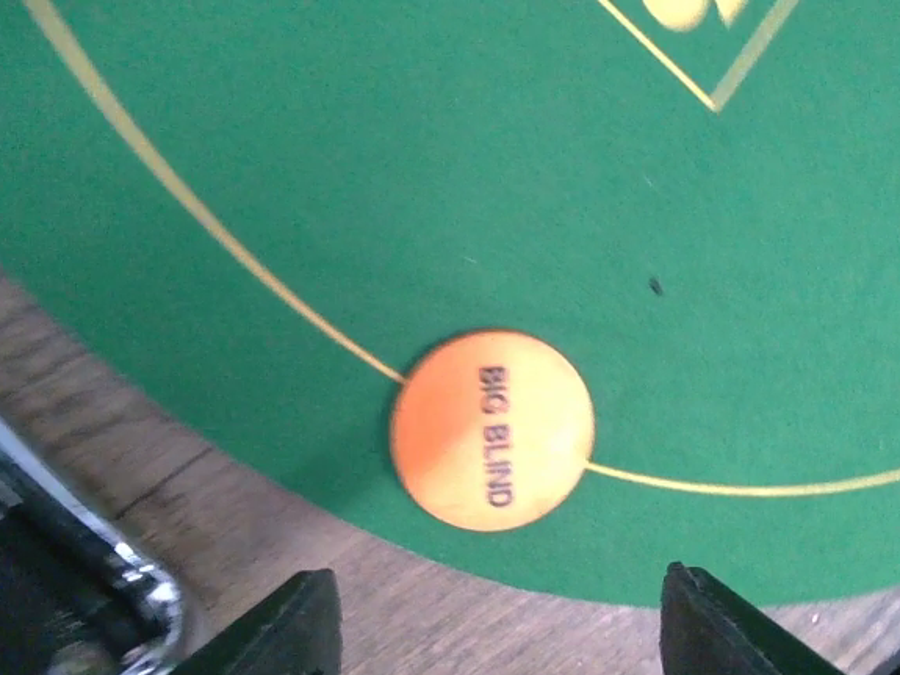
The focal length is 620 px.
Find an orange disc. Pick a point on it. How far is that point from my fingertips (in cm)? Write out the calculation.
Where the fingertips would meet: pixel (501, 604), depth ≈ 9.5 cm
Orange disc: pixel (493, 426), depth ≈ 14.6 cm
Ahead = object depth − fingertip depth = 14.6 − 9.5 = 5.1 cm
Right of the fingertips ≈ -0.2 cm
Down from the fingertips ≈ -2.4 cm
Distance = √(ahead² + right² + down²) = √(5.1² + (-0.2)² + (-2.4)²) = 5.6 cm
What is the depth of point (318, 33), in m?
0.13
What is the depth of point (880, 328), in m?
0.17
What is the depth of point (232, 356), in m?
0.13
